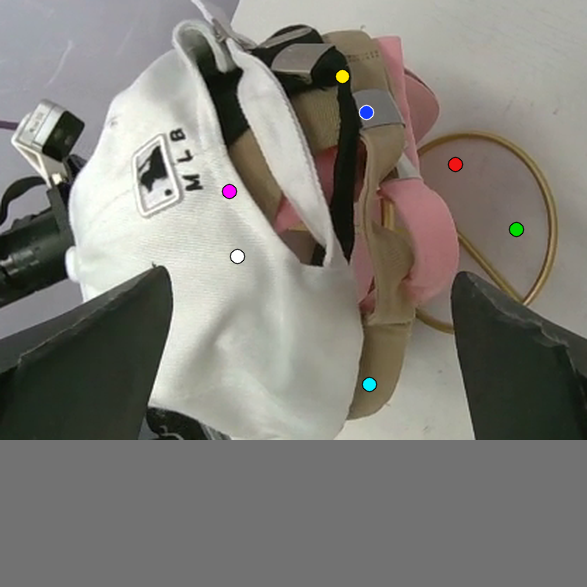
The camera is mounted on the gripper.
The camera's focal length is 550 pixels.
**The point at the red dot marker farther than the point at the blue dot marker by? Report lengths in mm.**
roughly 192 mm

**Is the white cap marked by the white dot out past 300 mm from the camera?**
no

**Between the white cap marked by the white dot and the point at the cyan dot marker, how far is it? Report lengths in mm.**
roughly 80 mm

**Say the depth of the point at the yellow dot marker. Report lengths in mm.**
roughly 203 mm

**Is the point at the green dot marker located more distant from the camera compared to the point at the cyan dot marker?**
yes

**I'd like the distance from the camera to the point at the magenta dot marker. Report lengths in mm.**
roughly 196 mm

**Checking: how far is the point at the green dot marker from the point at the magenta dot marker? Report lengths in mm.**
roughly 233 mm

